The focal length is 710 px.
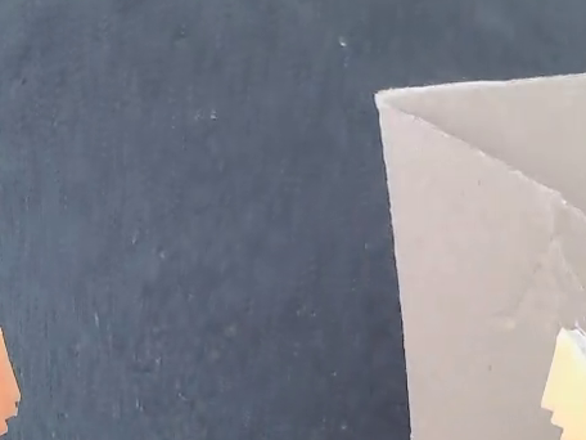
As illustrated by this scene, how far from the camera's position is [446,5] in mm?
353

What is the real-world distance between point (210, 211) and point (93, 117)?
0.221 ft

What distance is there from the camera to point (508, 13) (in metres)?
0.360

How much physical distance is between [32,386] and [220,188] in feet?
0.371

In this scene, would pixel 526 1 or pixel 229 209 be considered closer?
pixel 229 209

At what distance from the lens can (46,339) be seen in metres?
0.260

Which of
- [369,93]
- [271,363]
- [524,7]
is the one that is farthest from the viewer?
[524,7]

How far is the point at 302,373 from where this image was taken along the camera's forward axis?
274 millimetres

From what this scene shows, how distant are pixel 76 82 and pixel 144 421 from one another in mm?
151

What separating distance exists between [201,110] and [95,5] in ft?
0.259

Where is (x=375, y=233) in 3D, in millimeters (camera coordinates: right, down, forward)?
(35, 6, 299)

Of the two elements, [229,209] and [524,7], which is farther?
[524,7]

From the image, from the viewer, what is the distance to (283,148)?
0.307m

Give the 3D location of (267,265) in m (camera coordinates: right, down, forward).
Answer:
(-0.010, 0.018, 0.287)

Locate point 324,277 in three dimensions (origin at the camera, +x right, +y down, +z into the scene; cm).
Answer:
(1.3, 2.3, 28.9)

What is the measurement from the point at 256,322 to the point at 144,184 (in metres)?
0.073

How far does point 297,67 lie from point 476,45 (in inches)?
3.84

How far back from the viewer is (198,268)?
28.1 centimetres

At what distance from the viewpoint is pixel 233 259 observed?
0.936 feet

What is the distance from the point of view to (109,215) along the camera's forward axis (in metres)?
0.283

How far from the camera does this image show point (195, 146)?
30.0cm

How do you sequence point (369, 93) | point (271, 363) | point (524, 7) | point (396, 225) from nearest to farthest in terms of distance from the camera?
point (271, 363)
point (396, 225)
point (369, 93)
point (524, 7)

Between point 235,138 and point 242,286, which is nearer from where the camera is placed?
point 242,286
